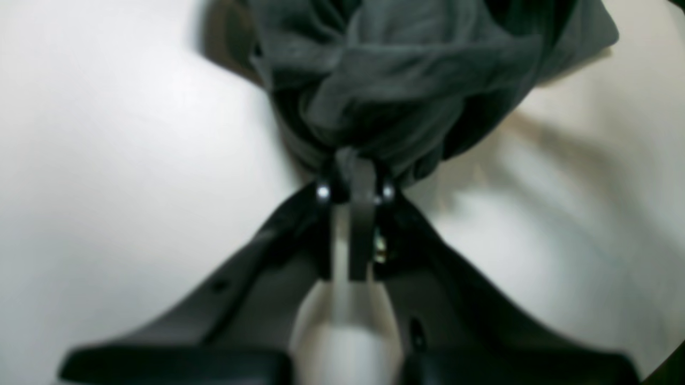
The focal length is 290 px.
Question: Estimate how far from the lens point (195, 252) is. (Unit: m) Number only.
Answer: 0.114

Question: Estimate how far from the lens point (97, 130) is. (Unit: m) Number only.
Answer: 0.112

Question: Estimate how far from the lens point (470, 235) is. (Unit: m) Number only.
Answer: 0.156

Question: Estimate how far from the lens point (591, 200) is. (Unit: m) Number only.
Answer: 0.185

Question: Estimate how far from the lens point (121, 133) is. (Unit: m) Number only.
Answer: 0.114

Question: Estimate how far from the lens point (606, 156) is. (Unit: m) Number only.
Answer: 0.196

